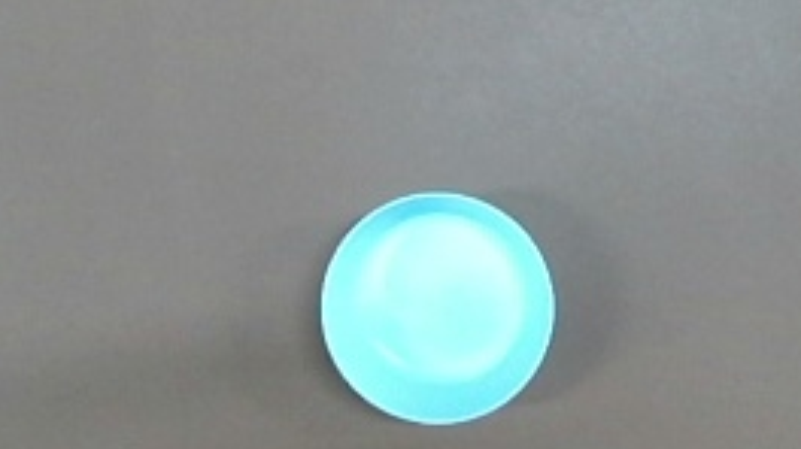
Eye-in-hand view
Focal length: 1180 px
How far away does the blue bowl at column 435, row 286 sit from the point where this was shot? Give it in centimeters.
64.2 centimeters.
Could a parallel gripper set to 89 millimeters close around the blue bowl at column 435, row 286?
No.
